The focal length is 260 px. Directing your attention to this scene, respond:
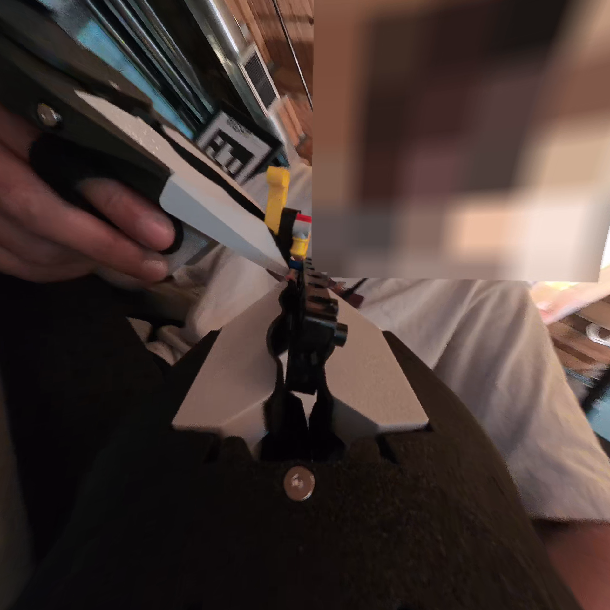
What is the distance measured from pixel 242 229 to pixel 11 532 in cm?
15.7

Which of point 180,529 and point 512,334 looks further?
point 512,334

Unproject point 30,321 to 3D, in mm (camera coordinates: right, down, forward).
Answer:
(-193, 12, 179)

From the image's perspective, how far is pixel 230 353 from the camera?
0.085m

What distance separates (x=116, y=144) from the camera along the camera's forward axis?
90 mm

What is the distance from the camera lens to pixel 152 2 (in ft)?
12.690

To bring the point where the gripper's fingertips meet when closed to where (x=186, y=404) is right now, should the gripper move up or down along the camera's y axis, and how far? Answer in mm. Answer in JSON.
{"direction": "down", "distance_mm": 41}

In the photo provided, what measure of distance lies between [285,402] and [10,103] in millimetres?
181

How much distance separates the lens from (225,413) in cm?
6.6

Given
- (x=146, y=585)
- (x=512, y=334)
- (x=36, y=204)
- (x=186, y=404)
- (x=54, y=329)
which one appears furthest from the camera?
(x=512, y=334)

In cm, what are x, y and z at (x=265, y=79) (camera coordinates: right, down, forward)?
(-51.9, -295.6, 335.6)

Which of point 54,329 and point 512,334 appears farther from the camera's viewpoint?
point 512,334

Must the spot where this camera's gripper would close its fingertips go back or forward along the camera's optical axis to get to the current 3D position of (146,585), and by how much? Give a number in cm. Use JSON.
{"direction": "back", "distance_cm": 11.4}

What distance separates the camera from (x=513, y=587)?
1.51 inches

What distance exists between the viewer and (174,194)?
0.336ft

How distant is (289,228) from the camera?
5.10 inches

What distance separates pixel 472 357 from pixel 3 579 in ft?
1.134

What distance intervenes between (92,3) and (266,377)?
7176 millimetres

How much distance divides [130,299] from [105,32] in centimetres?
690.6

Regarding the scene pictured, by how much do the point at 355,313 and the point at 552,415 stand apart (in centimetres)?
24.8

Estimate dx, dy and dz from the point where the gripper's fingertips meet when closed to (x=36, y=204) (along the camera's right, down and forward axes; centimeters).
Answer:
(-10.6, -2.5, -5.2)

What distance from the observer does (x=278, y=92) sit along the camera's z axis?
3.588m

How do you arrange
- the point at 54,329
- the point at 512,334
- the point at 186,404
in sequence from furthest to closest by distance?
the point at 512,334
the point at 54,329
the point at 186,404

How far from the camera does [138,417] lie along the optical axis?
0.065m

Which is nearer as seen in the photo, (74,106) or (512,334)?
(74,106)

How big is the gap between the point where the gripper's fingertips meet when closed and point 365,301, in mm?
177

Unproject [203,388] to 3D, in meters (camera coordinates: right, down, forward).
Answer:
(-0.029, 0.024, 0.073)
